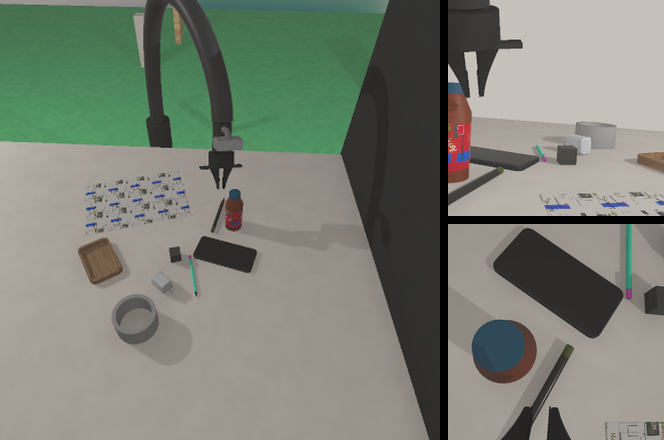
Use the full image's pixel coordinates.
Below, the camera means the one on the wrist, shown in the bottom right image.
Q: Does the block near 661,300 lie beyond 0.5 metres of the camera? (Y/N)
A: N
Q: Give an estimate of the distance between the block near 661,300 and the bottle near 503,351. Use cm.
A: about 20.3 centimetres
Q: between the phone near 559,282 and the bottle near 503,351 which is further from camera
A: the phone
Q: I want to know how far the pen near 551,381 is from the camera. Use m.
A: about 0.233 metres
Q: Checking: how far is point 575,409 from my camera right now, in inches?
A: about 9.5 inches
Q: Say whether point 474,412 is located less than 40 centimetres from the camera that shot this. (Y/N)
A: Y
